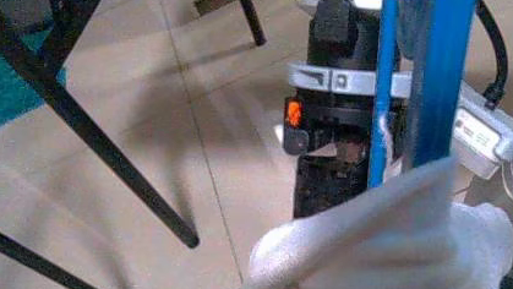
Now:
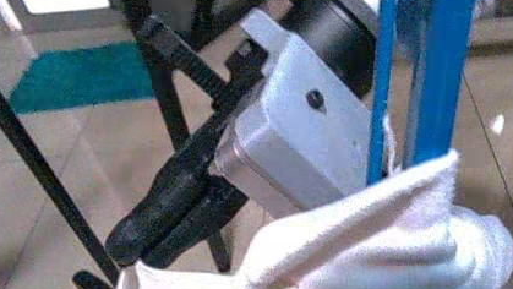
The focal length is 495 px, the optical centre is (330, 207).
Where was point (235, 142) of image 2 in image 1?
moved
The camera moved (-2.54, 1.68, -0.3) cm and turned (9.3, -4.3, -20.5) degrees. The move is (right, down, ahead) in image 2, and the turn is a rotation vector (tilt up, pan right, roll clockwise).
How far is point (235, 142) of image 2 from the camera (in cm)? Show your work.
Match in image 1: it moved, so can't triangulate
Depth ≈ 12.7 cm
